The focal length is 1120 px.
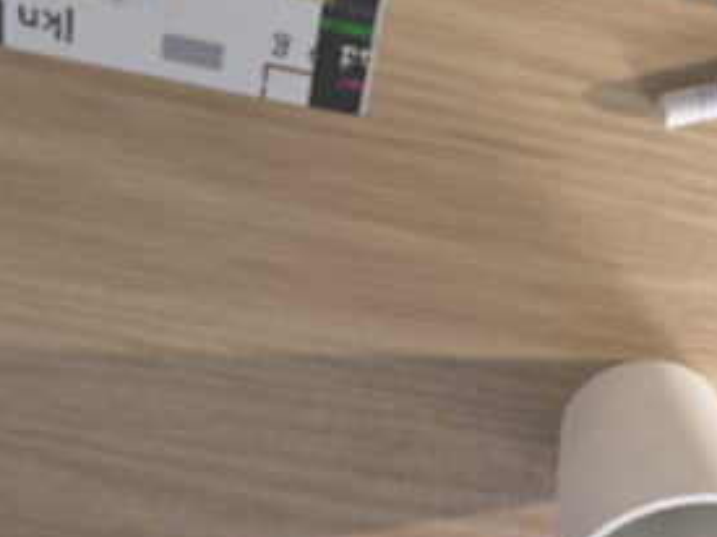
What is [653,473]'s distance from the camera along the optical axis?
0.342 meters

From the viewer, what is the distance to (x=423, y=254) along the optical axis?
39.8 cm

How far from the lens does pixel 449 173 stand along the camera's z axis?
38.3cm

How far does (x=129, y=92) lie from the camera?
376 millimetres

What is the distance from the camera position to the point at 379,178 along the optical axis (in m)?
0.386
